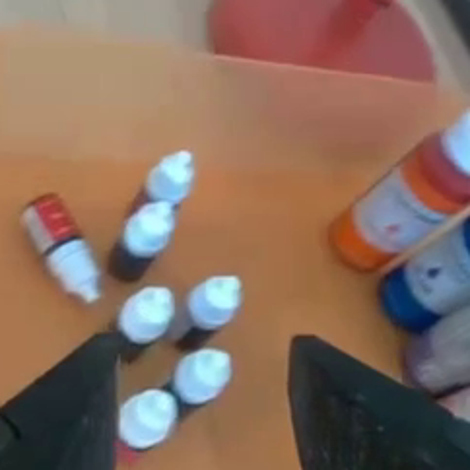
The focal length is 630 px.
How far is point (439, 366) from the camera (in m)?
0.297
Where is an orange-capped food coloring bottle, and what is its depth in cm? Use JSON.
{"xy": [439, 179], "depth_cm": 28.0}
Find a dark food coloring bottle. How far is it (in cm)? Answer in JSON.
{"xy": [150, 226], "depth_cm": 25.0}
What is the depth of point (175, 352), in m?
0.271
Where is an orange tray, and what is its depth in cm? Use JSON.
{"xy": [86, 103], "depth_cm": 27.5}
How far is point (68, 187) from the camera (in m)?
0.294
